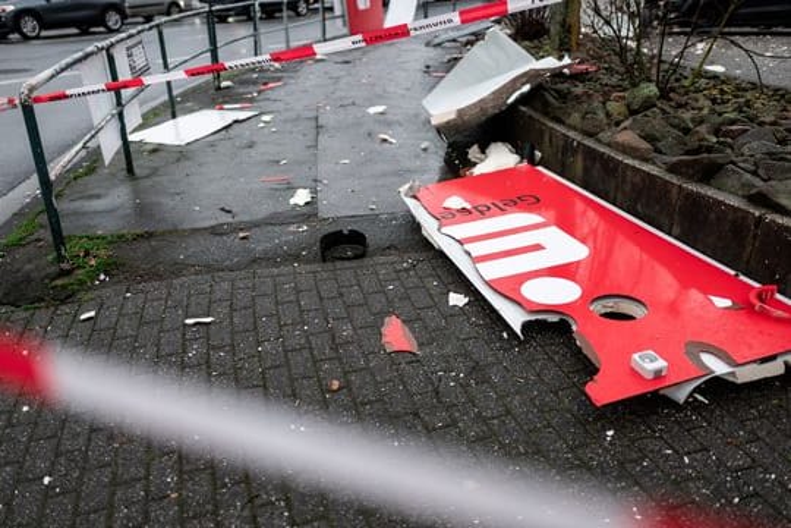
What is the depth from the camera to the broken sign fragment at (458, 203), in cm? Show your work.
Opposite edges: (442, 204), (471, 205)
Actual size across the line of sight ≈ 19.6 cm
Size in the image = sqrt((471 - 442)^2 + (205 - 204)^2) = 29 px
Focal length ≈ 660 px
Distance from the camera = focal length * actual size / size in the image = 660 * 19.6 / 29 = 446.1 cm
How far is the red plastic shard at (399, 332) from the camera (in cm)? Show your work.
Opposite edges: (395, 315), (395, 352)
Actual size across the line of sight ≈ 18.7 cm
Size in the image = 352 - 315 = 37 px
Distance from the camera = focal length * actual size / size in the image = 660 * 18.7 / 37 = 333.6 cm
